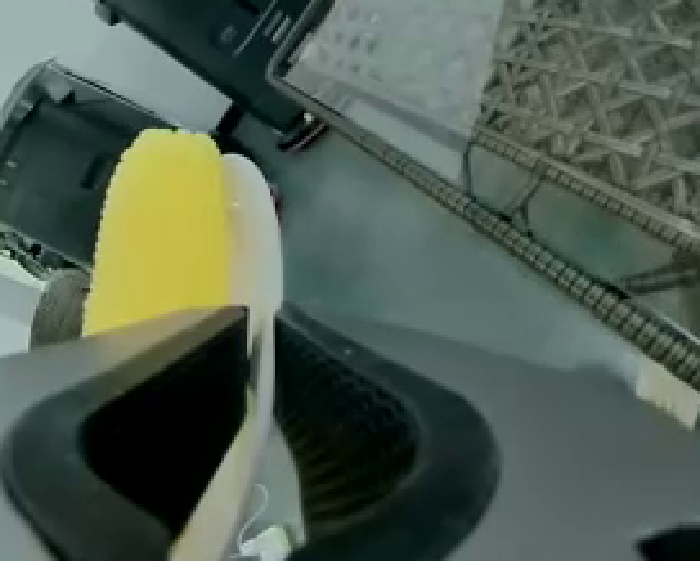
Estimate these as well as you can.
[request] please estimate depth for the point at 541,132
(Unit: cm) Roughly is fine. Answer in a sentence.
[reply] From the lens, the point at 541,132 is about 25 centimetres away.
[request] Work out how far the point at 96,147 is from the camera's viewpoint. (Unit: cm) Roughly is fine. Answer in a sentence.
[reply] The point at 96,147 has a depth from the camera of 103 centimetres.
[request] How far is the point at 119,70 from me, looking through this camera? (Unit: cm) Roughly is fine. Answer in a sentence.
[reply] The point at 119,70 has a depth from the camera of 143 centimetres.
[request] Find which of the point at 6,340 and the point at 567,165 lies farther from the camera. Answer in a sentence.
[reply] From the camera's viewpoint, the farther of the point at 6,340 and the point at 567,165 is the point at 6,340.
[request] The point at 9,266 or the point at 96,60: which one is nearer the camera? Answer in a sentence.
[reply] From the camera's viewpoint, the closer of the point at 9,266 and the point at 96,60 is the point at 96,60.
